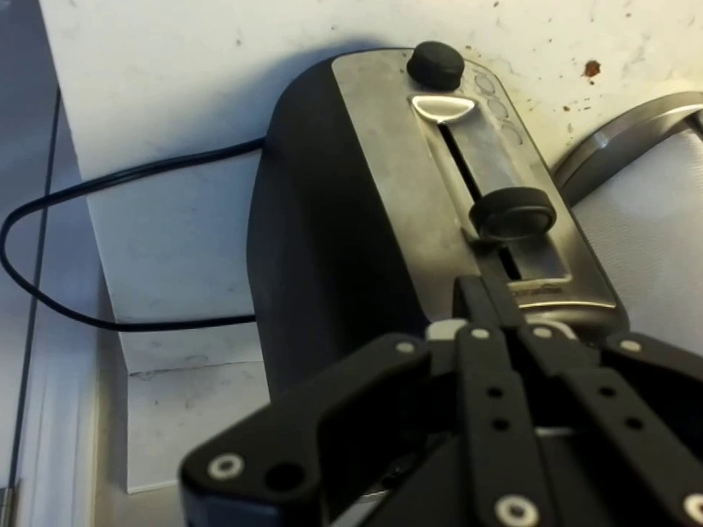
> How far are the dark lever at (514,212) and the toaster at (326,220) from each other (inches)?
3 in.
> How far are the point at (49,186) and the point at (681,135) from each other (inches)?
27 in.
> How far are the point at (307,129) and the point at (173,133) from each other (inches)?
4 in.
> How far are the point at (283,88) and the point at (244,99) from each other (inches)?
1 in.
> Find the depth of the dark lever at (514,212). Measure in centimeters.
21 cm.
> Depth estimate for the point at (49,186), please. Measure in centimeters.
67 cm.
